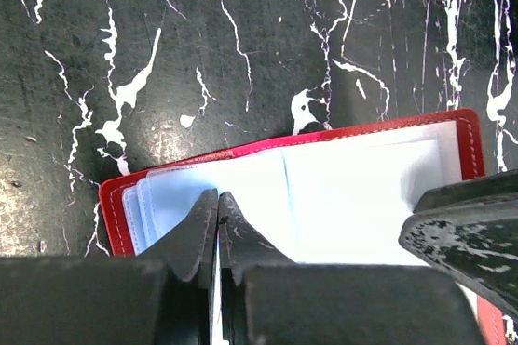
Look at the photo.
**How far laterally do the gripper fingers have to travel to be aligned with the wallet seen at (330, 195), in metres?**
Maybe 0.049 metres right.

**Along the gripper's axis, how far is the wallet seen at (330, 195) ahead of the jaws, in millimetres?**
Looks like 7 millimetres.

